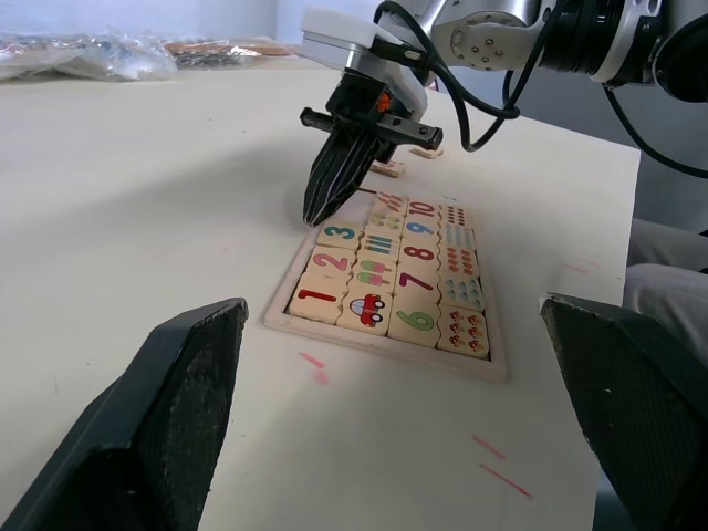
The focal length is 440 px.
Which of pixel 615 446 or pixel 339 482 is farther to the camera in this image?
pixel 339 482

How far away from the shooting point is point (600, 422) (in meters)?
0.079

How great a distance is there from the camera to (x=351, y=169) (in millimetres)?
299

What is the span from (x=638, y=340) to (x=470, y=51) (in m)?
0.294

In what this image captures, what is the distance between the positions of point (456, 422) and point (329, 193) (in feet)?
0.556

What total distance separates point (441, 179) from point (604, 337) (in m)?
0.379

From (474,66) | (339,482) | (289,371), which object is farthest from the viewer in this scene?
(474,66)

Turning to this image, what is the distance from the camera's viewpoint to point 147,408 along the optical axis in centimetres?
5.8

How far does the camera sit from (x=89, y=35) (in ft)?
1.799

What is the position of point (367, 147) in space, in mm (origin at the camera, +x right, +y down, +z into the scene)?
(9, -79, 300)

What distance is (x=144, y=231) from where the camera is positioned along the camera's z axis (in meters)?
0.274

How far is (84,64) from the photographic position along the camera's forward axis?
1.698ft

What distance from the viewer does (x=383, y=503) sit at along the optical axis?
0.159 metres

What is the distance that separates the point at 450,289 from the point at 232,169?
21.3cm

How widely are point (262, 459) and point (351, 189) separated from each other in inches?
7.85

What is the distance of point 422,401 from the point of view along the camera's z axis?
202mm

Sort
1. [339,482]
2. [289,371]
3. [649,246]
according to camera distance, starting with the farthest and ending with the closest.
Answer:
[649,246], [289,371], [339,482]

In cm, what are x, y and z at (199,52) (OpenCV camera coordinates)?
(-23.8, -32.4, 66.8)

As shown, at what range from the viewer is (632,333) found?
0.238 ft

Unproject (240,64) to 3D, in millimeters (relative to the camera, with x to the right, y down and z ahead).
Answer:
(-183, -319, 701)

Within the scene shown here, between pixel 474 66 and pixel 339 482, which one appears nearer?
pixel 339 482

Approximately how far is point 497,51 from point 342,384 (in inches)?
10.00

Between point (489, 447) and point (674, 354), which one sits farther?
point (489, 447)
